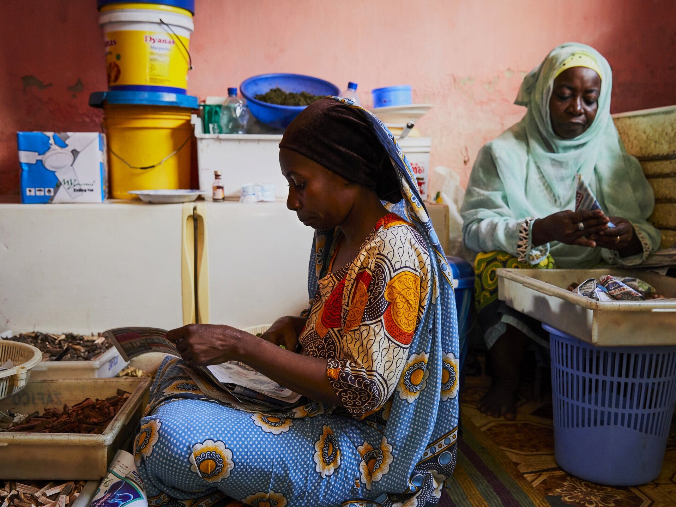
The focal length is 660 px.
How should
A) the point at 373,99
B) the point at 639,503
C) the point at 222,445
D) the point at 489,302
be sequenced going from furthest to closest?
the point at 373,99 > the point at 489,302 > the point at 639,503 > the point at 222,445

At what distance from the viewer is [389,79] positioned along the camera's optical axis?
374 cm

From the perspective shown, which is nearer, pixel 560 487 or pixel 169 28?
pixel 560 487

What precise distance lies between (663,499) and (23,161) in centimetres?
289

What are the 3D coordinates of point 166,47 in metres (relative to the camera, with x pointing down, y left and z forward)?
(-0.97, 0.80, 3.15)

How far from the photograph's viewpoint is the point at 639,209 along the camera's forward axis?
2.97 metres

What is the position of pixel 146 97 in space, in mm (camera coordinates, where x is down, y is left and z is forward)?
(-719, 880, 3082)

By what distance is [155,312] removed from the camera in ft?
10.0

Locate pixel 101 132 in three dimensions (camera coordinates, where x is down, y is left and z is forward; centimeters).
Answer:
(-66, 129, 365)

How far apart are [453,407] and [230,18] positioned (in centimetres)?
263

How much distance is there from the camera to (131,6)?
308cm

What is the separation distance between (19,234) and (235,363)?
4.71ft

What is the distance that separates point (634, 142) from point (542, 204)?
623mm

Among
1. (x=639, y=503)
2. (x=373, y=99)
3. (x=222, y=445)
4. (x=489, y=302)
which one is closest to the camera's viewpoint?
(x=222, y=445)

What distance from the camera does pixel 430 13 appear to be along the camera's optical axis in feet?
12.2

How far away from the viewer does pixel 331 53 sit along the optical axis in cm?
369

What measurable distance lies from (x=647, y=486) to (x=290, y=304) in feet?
5.52

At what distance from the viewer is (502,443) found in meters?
2.48

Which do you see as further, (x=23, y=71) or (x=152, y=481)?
(x=23, y=71)

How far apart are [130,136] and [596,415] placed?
2.39 m

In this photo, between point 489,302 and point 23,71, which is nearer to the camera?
point 489,302

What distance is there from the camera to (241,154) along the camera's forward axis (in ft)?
10.4

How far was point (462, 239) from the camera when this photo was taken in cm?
333
